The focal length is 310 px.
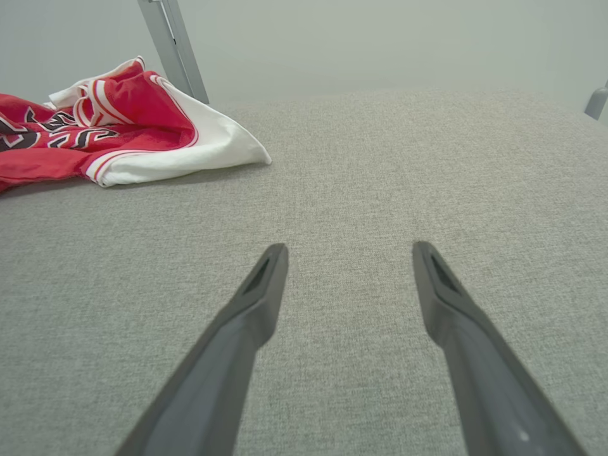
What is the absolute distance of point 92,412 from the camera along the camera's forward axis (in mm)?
163

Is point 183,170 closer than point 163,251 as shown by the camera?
No

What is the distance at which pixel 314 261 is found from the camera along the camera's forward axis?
0.204 metres

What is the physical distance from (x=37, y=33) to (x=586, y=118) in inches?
38.67

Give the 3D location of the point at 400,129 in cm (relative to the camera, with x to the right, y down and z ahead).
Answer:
(10.1, -10.3, 31.7)

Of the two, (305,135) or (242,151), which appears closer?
(242,151)

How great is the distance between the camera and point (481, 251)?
0.194 m

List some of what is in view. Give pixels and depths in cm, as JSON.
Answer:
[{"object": "jersey", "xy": [59, 145], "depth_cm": 31.0}]

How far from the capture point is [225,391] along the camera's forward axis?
65mm

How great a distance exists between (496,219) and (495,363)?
0.602ft

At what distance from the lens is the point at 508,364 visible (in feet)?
0.201

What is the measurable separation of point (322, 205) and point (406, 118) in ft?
0.575

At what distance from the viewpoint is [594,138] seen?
284 millimetres

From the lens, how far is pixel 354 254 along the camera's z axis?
204mm

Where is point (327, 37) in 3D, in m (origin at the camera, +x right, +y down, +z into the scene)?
(0.049, -0.402, 0.650)

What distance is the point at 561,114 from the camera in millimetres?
330

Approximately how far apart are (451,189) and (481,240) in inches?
2.17

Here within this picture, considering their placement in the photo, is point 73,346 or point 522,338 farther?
point 73,346
